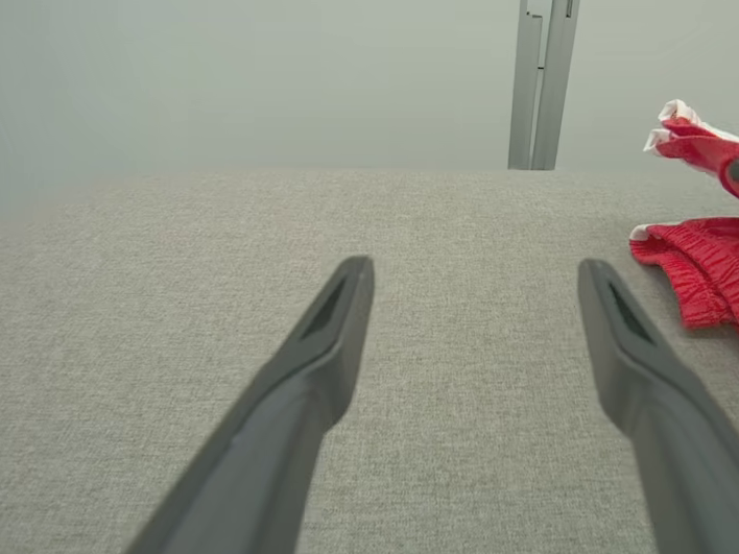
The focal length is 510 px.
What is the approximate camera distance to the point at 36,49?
0.771 metres

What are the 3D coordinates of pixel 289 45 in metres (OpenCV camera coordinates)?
(-0.110, -0.325, 0.718)

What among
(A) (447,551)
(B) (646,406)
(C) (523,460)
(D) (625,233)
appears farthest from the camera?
(D) (625,233)

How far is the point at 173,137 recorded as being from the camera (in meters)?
0.827

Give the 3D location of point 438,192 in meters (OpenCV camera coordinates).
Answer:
(0.060, -0.073, 0.429)

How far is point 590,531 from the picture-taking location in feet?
0.634

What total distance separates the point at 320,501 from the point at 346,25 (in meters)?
0.645

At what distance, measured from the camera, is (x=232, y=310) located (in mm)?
316

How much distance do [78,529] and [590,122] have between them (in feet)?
2.449

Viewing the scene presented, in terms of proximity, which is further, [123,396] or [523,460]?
[123,396]

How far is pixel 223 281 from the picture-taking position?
340mm

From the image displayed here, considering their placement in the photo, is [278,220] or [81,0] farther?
[81,0]

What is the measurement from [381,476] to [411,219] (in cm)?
21.1

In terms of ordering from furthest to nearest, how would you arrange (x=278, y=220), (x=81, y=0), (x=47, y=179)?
(x=47, y=179)
(x=81, y=0)
(x=278, y=220)

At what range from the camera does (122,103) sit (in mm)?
804

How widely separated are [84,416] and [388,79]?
0.602 metres

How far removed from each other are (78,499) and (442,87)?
65.3 cm

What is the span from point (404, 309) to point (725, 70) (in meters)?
0.679

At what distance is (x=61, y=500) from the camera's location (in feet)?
0.762

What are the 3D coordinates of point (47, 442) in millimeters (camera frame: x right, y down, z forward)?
(-144, 75, 256)

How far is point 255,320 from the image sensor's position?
1.004ft

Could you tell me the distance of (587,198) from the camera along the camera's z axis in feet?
1.327

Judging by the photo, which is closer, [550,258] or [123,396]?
[123,396]
